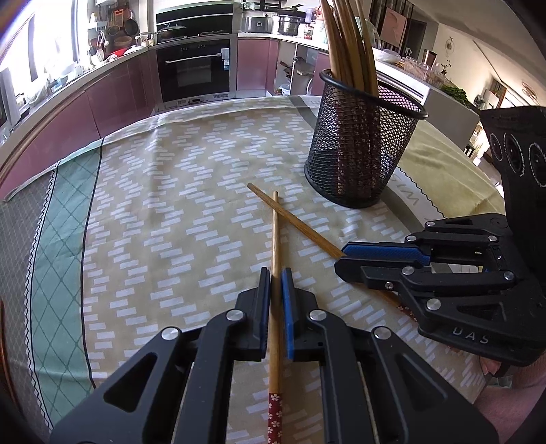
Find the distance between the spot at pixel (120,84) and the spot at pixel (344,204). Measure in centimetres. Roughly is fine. About 156 cm, straight-line.
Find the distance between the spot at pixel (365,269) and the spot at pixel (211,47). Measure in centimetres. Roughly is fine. About 233 cm, straight-line.
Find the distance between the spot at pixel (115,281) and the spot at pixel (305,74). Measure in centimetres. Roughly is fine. About 171 cm, straight-line.
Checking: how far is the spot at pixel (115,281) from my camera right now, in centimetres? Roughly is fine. Depth: 11 cm.
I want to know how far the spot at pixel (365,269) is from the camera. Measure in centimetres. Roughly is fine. 11 cm, roughly.
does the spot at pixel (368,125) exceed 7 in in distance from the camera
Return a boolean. False
